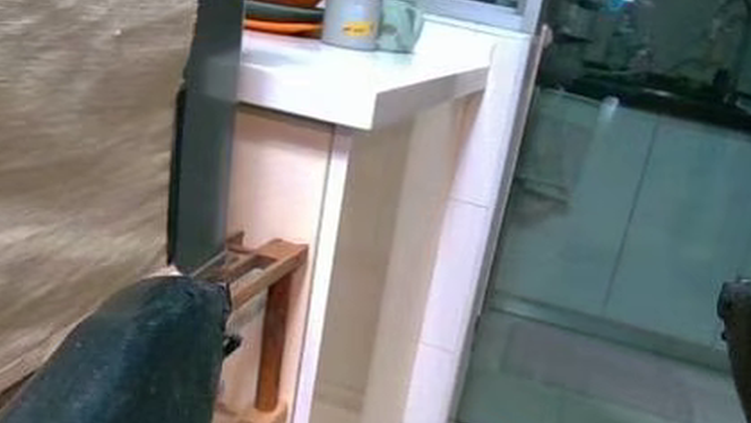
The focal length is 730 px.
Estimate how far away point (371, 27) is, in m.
0.975
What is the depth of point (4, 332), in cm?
36.6
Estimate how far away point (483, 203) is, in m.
1.122
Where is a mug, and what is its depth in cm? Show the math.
Position in the image: (368, 20)
Endpoints: (323, 16), (378, 23)
Size in pixels = sqrt((378 - 323)**2 + (23 - 16)**2) = 55 px
Actual size ~ 7.3 cm
Distance = focal length * actual size / size in pixels = 730 * 7.3 / 55 = 96.9 cm
